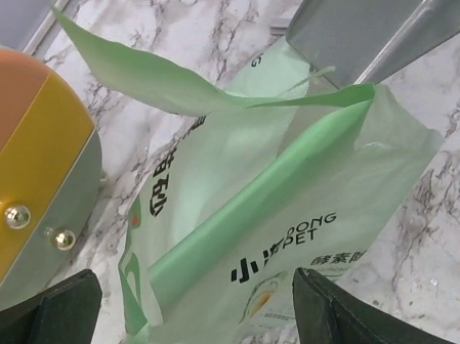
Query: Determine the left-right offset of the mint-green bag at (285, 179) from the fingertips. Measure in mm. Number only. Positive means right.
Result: +31
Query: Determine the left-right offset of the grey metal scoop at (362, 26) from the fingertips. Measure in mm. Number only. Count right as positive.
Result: +83
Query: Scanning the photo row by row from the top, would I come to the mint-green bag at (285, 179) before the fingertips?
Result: yes
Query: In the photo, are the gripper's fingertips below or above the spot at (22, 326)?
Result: above
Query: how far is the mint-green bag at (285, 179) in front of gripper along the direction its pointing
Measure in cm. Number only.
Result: 1.6
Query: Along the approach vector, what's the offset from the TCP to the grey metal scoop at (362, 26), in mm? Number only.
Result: 126
